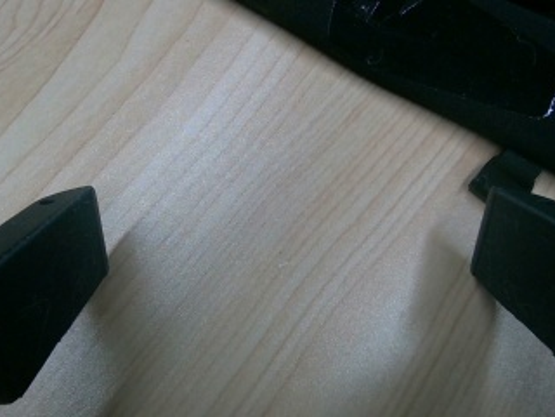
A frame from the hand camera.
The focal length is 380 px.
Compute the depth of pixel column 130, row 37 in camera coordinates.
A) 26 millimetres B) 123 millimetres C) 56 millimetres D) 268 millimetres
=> B
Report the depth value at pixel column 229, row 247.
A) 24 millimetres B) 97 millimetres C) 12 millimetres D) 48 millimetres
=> B
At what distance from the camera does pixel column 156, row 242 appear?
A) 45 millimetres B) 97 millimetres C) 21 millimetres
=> B
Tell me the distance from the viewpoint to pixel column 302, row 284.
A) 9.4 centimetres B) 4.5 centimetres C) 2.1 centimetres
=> A
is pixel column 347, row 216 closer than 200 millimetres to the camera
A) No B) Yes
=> B
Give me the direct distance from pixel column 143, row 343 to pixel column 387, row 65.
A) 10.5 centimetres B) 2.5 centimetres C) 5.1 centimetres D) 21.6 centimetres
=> A
